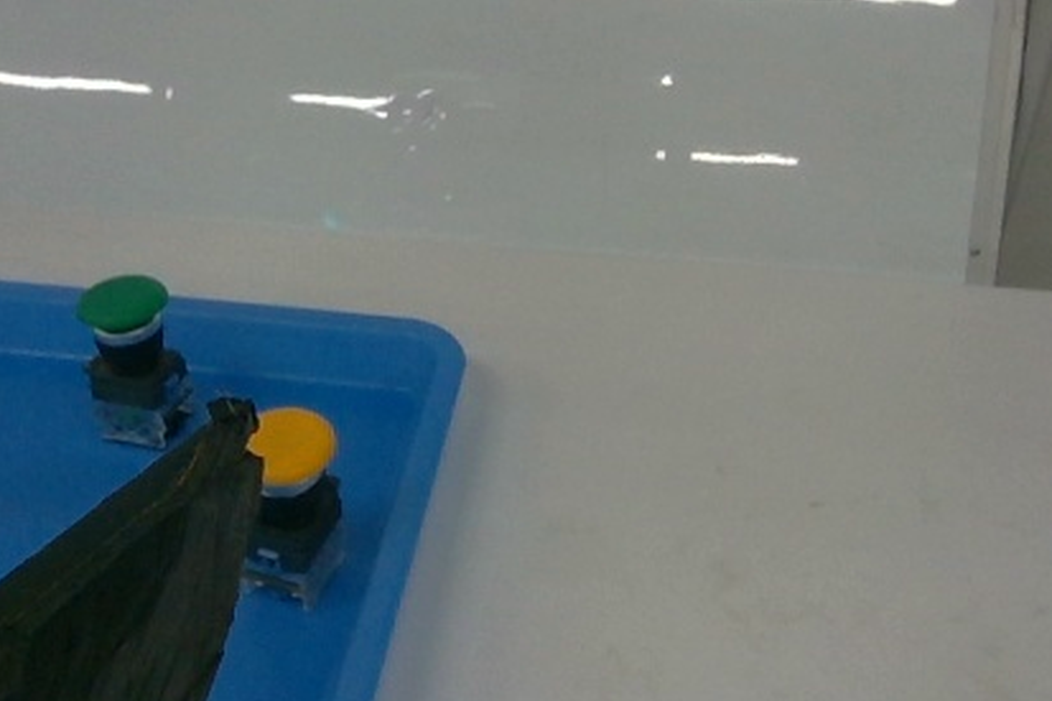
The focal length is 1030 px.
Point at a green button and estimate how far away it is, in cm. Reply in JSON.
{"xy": [128, 302], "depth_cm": 44.9}
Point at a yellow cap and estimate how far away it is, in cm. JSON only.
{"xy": [296, 442], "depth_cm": 38.0}
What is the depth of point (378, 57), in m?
0.66
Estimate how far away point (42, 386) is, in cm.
51.2
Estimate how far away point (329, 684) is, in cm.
37.7
